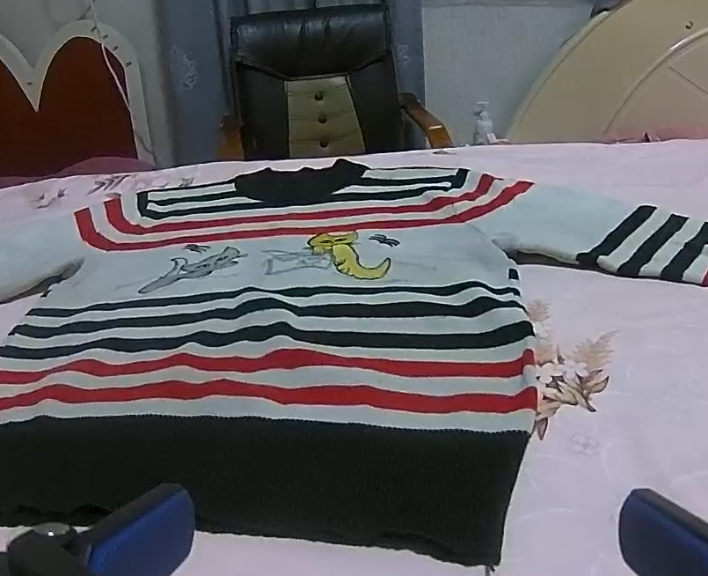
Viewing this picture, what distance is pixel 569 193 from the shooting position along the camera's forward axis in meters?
0.67

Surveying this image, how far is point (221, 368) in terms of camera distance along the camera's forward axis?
432mm

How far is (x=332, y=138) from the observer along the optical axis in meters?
1.73

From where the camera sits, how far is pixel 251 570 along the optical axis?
28.9 cm

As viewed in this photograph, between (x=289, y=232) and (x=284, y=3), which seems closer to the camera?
(x=289, y=232)

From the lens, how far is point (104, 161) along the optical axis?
6.392ft

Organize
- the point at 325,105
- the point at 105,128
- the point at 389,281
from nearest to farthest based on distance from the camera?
1. the point at 389,281
2. the point at 325,105
3. the point at 105,128

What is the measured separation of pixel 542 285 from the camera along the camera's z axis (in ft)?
1.66

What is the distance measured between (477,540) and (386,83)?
1.59m

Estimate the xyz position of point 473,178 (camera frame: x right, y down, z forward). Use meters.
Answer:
(0.131, -0.122, 0.712)

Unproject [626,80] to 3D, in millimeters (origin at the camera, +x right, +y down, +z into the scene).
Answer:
(824, -654, 1826)

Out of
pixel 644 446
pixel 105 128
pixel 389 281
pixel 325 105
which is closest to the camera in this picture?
pixel 644 446

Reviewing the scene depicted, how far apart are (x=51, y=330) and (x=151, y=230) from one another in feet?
0.65

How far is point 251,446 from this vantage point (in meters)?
0.36

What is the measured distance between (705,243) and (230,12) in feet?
5.06

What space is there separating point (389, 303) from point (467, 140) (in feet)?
5.38

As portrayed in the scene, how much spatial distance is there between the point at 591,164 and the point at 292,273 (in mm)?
429

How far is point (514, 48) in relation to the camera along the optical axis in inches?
74.68

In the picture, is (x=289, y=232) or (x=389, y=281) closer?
(x=389, y=281)

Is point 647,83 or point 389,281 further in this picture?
point 647,83

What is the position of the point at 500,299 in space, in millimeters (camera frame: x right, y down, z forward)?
(109, 8, 478)

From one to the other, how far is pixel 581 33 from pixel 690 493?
180.0 centimetres

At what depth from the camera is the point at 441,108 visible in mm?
1981
